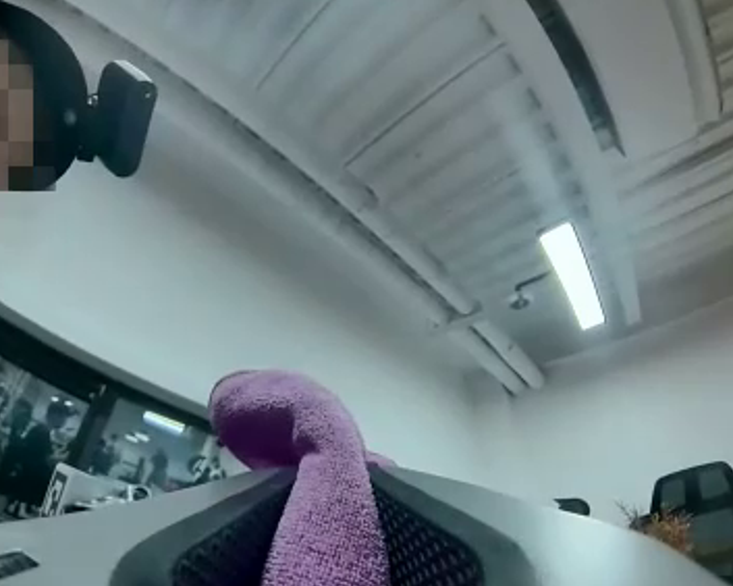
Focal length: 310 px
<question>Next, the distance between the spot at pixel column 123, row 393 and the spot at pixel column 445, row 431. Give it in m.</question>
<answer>2.76m</answer>
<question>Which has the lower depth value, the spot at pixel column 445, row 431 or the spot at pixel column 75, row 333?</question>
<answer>the spot at pixel column 75, row 333</answer>
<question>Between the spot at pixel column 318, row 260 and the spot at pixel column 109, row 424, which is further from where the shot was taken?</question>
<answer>the spot at pixel column 318, row 260</answer>
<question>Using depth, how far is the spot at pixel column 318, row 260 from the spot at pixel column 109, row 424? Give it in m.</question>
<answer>1.99m</answer>
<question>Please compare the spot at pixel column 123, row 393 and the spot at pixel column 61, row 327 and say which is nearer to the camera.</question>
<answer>the spot at pixel column 61, row 327</answer>
